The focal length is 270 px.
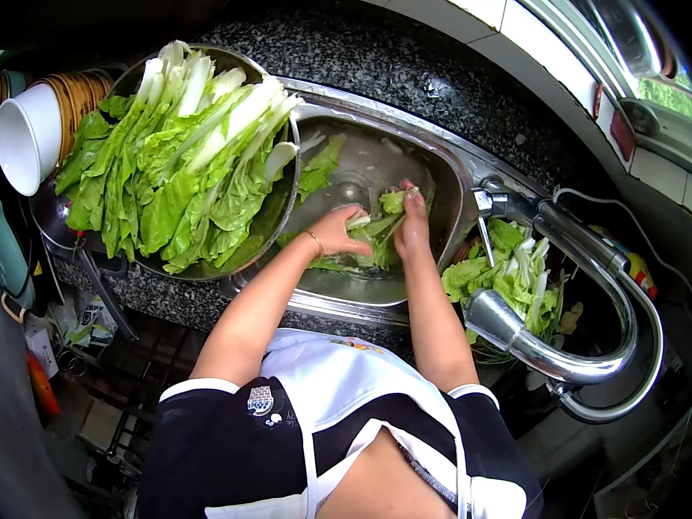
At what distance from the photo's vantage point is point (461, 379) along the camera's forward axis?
1.042 ft

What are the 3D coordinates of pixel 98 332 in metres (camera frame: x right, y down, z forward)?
(-1.066, 0.305, 0.745)

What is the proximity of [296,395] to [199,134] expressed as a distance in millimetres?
262

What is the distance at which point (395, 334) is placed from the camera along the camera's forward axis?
1.731 ft

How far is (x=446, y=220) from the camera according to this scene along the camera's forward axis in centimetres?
48.6

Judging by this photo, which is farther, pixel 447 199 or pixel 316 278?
pixel 316 278

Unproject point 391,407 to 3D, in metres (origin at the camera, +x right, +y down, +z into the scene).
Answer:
(0.046, 0.141, 0.226)

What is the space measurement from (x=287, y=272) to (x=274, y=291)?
0.04 metres

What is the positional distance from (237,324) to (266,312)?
4.9cm

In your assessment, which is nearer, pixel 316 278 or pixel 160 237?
pixel 160 237

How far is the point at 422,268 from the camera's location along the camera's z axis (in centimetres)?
43.2

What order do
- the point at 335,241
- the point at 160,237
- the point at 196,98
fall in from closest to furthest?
the point at 196,98 < the point at 160,237 < the point at 335,241

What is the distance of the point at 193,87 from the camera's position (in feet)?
0.64

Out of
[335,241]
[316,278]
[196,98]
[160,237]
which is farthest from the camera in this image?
[316,278]

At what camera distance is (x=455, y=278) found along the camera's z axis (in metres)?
0.44

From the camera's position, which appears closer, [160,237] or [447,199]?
[160,237]

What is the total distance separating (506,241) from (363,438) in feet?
1.23

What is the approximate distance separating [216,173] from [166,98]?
0.335 feet

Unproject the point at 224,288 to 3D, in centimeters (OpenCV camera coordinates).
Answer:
(-21.4, 5.0, 43.5)

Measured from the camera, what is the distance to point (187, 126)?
202 mm

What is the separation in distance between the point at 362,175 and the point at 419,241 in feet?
0.53

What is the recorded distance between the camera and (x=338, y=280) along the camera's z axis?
1.812ft

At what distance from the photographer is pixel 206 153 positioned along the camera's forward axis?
21.5cm
